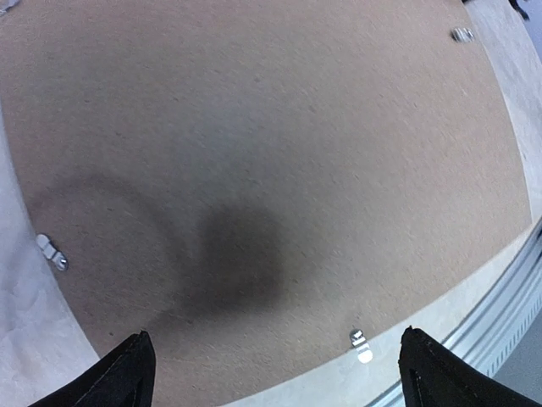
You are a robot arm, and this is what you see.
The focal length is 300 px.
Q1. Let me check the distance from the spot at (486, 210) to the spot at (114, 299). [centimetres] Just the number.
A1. 22.9

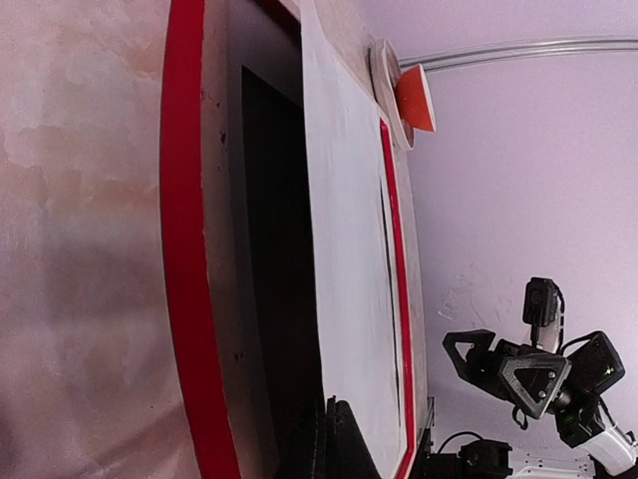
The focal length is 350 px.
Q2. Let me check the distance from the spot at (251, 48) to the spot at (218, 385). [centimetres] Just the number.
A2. 15.1

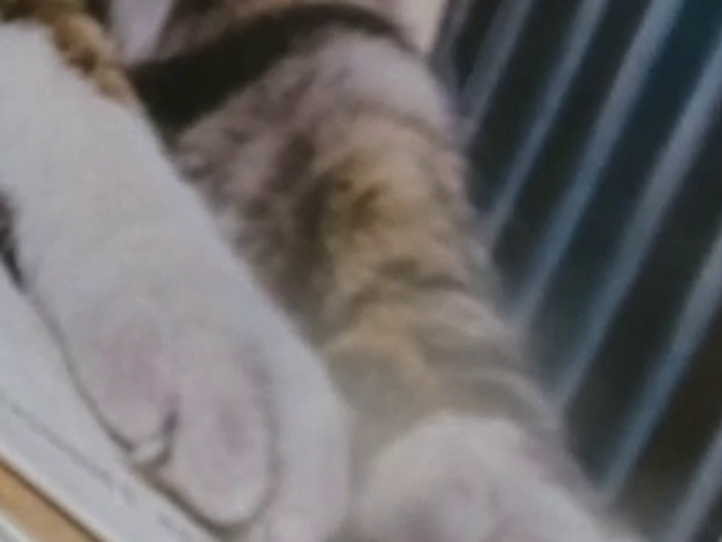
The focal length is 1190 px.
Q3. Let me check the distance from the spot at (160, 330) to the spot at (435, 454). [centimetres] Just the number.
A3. 3.8

